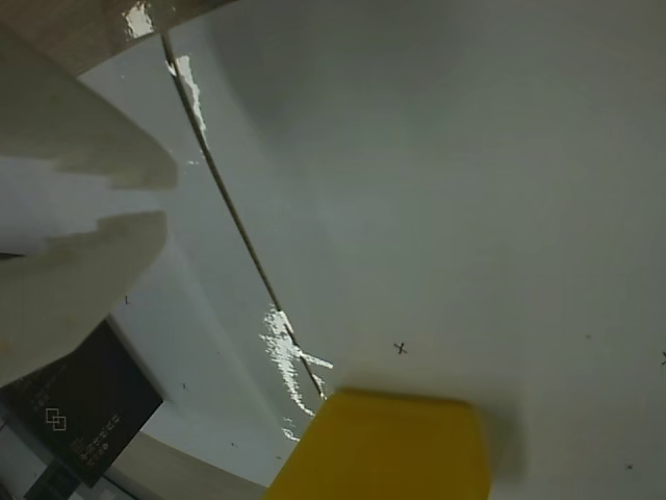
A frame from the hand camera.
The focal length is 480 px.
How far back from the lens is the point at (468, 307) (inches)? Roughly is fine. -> The point at (468, 307) sits about 6in away.
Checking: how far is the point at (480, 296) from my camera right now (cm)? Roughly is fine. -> Close to 16cm.
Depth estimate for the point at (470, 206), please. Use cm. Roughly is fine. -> Somewhere near 14cm.
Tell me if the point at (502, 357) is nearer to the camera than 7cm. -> No
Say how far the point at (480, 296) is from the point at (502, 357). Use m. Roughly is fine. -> About 0.03m apart.
